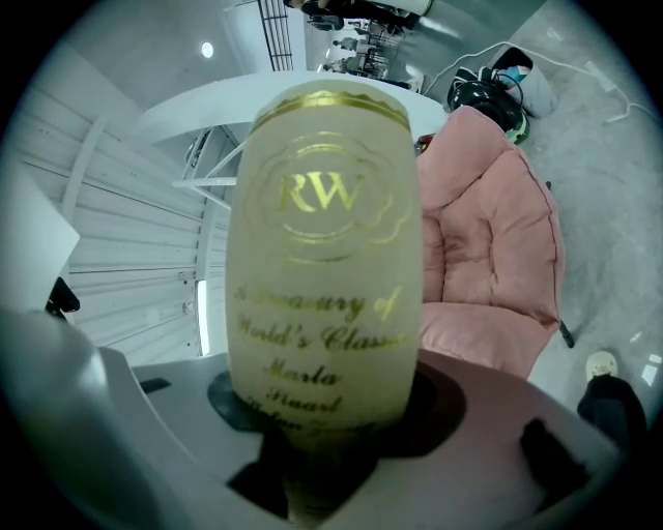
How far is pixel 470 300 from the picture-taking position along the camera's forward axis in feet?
1.228

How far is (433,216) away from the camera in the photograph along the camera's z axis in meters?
0.560

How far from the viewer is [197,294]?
1.795m

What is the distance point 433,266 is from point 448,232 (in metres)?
0.143

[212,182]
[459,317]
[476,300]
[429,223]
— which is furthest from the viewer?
[212,182]

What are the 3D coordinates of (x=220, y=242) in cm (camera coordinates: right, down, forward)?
(-227.2, -46.2, 269.9)

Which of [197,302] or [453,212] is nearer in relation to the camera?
[453,212]

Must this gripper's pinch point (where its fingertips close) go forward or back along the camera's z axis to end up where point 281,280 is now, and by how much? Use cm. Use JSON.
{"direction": "back", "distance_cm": 5.8}

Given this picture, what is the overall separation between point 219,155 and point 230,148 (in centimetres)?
19.0

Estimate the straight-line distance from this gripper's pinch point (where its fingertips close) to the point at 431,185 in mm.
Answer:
573

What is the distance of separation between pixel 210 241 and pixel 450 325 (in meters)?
3.027

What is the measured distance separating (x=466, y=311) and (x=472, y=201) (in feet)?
1.150

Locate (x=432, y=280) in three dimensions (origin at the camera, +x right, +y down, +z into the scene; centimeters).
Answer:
(37.6, 5.4, 53.7)

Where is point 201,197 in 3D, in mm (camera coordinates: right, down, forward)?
(-2134, -1109, 1948)

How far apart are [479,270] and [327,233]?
0.555 metres

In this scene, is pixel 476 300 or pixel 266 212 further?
pixel 476 300

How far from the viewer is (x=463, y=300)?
1.312 ft

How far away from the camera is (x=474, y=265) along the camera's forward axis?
39.3 cm

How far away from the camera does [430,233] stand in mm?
566

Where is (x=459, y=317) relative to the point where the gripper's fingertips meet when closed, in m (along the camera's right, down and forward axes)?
(0.283, 0.060, 0.173)

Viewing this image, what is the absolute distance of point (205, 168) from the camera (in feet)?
2.841

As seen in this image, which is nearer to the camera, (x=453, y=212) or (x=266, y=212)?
(x=266, y=212)

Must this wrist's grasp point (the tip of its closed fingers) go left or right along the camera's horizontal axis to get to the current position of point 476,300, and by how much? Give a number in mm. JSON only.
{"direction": "right", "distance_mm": 426}

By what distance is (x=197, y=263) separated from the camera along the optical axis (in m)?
2.084

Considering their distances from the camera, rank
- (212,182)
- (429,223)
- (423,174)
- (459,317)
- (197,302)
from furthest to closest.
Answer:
(197,302) > (212,182) > (429,223) > (423,174) > (459,317)

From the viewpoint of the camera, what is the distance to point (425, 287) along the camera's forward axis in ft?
1.786

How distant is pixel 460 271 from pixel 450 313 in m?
0.220
